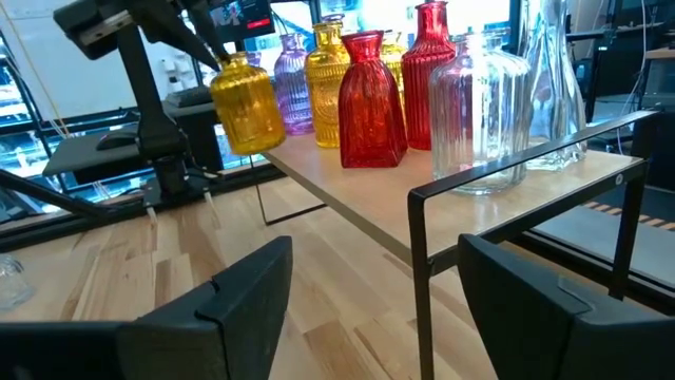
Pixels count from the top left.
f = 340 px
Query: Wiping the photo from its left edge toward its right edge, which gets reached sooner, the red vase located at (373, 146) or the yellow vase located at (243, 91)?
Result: the yellow vase
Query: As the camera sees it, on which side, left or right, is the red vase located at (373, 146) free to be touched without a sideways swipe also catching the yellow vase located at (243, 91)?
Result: right
